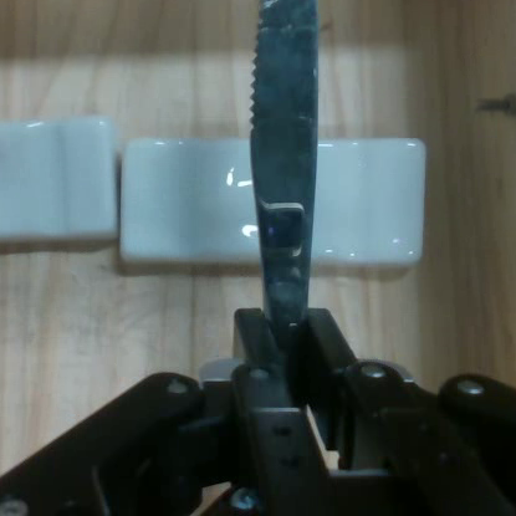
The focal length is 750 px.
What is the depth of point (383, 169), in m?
0.266
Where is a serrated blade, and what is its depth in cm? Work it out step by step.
Location: (287, 40)
Opposite edges: (253, 129), (316, 131)
Span in the image = √((316 − 253)² + (131 − 129)²) = 63 px
Real span ≈ 1.4 cm
Distance = focal length × real span ÷ span in the image = 750 × 1.4 ÷ 63 = 16.7 cm
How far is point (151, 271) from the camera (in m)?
0.285
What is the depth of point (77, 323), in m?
0.284
